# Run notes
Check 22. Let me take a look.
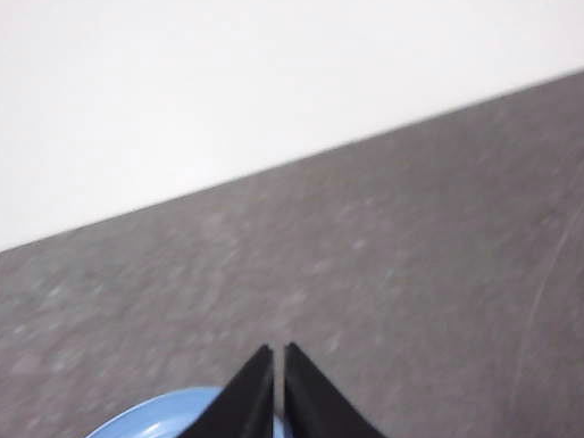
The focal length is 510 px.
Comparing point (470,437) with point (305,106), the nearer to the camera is point (470,437).
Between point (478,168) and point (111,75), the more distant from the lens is point (111,75).
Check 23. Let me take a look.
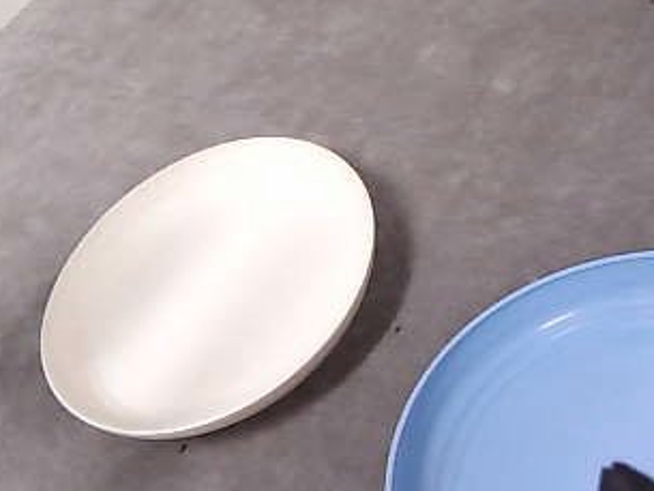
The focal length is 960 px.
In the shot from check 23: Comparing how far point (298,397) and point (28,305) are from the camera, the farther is point (28,305).
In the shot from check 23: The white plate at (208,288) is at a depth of 53.6 cm.
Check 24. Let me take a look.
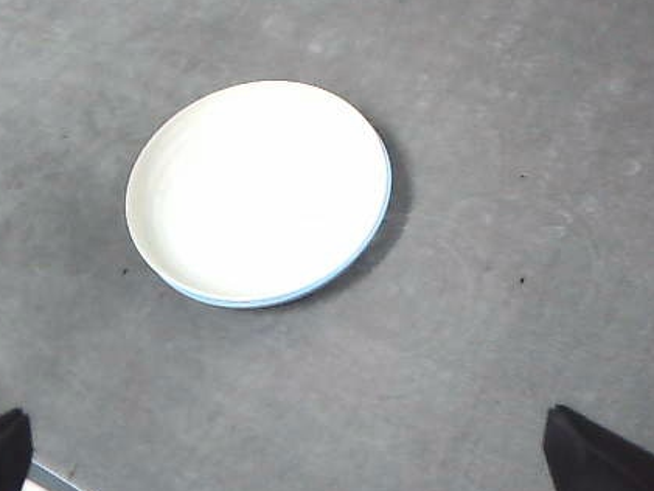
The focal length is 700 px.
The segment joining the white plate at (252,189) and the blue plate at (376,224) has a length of 11.0 cm.
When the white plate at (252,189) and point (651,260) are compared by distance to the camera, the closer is point (651,260).
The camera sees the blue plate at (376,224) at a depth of 51.0 cm.
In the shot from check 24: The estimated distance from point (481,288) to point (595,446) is 38.1 cm.
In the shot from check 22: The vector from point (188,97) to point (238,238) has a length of 23.9 cm.
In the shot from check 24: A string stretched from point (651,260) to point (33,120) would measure 54.7 cm.
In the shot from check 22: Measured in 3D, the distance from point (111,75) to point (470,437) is 63.7 cm.
